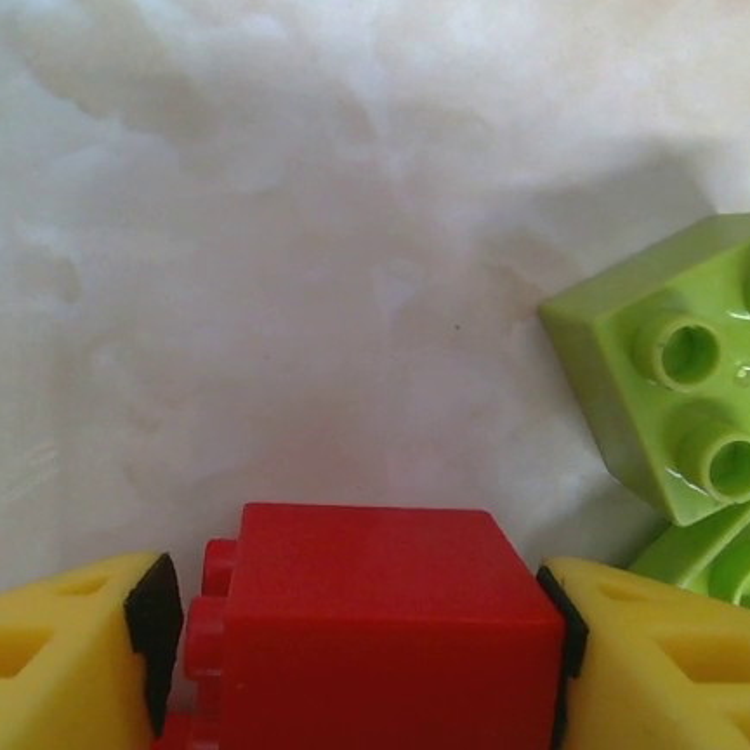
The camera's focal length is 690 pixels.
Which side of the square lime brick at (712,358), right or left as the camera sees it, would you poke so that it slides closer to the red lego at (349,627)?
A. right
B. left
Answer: A
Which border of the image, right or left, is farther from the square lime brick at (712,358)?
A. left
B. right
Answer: A
